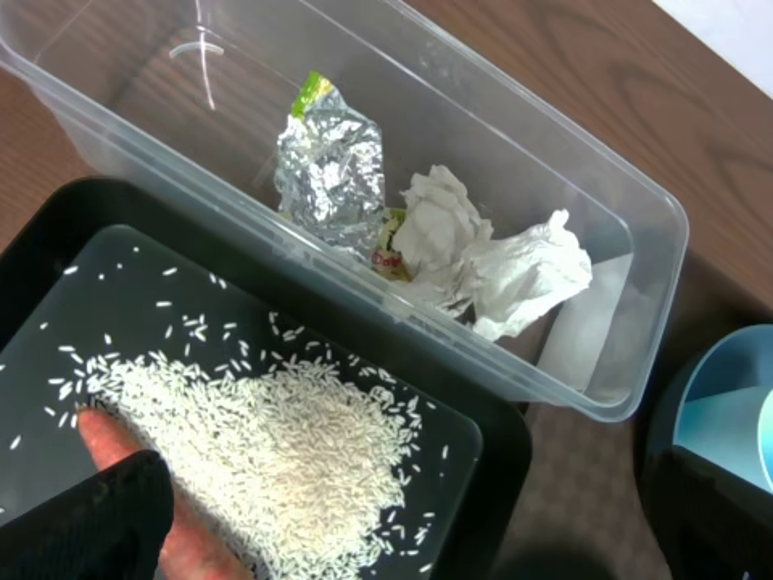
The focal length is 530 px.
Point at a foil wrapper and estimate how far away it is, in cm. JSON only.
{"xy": [330, 142], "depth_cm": 28.5}
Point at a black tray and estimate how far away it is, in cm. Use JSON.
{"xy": [102, 226], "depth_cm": 26.9}
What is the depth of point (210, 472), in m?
0.26
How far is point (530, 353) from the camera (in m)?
0.34
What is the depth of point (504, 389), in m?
0.28
